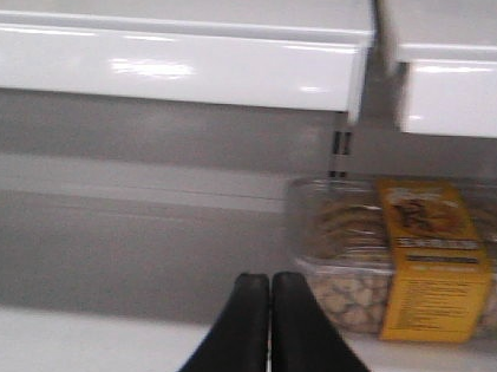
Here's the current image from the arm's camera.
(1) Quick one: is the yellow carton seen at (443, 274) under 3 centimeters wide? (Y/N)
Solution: N.
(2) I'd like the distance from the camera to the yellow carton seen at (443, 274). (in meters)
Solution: 0.444 meters.
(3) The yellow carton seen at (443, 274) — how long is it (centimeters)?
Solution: 15.1 centimeters.
